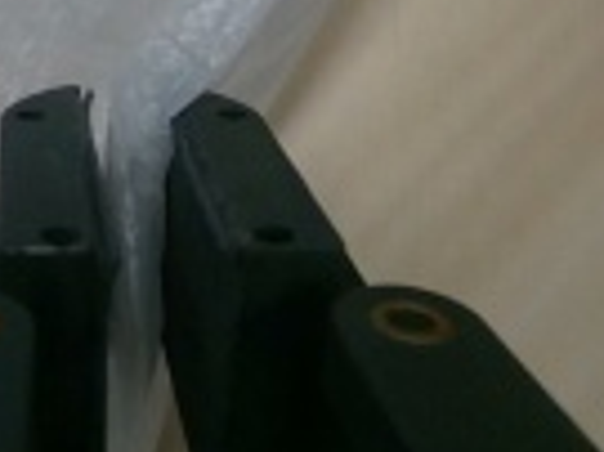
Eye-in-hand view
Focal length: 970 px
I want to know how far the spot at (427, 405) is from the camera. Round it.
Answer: 7 centimetres
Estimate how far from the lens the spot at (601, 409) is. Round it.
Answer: 13 centimetres
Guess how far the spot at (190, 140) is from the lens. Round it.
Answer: 9 centimetres
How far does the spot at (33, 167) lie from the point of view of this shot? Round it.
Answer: 9 centimetres
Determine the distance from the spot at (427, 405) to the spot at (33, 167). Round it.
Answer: 4 centimetres
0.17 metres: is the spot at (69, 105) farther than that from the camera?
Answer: no
